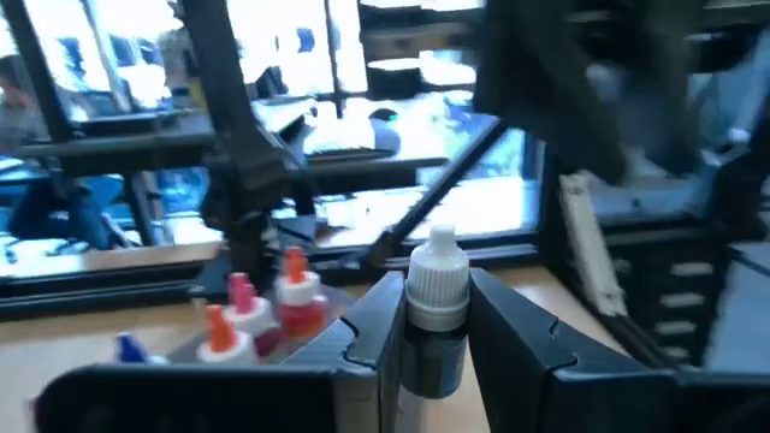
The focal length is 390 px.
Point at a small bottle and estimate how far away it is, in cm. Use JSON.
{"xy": [303, 301], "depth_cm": 27.3}
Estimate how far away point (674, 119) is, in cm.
14.7
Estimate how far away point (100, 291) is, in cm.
47.8
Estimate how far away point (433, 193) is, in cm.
43.7
